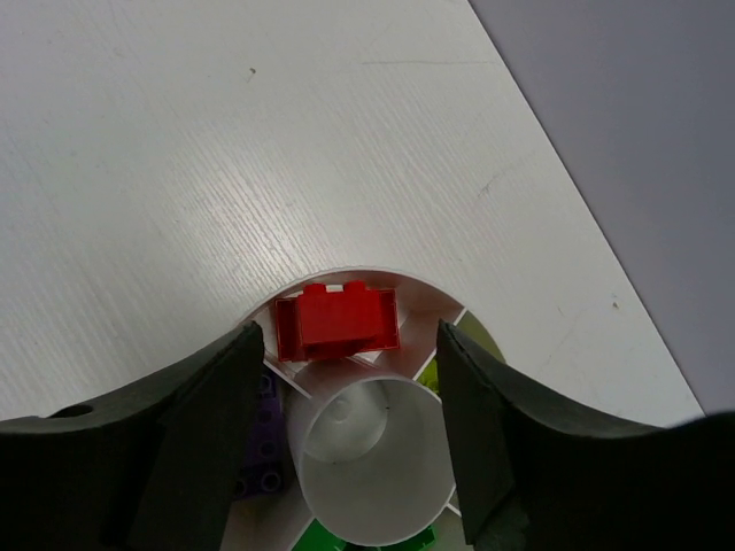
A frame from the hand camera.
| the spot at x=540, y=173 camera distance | 32.9cm |
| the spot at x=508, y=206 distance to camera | 32.0cm |
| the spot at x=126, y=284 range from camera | 25.7cm |
